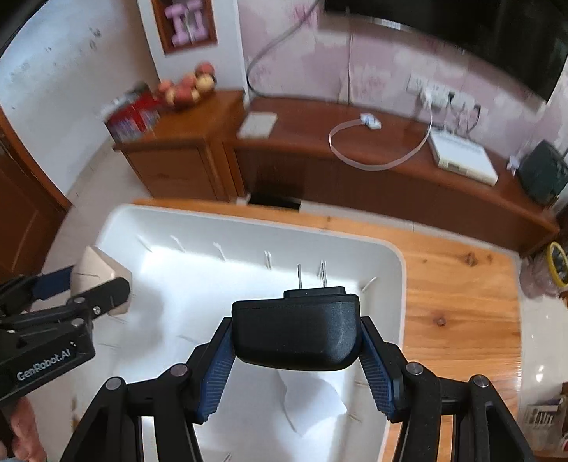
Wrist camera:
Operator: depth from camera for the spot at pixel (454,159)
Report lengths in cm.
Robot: about 73.7 centimeters
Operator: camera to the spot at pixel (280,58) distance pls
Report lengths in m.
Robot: about 0.870 meters
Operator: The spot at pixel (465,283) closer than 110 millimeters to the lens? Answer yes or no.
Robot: no
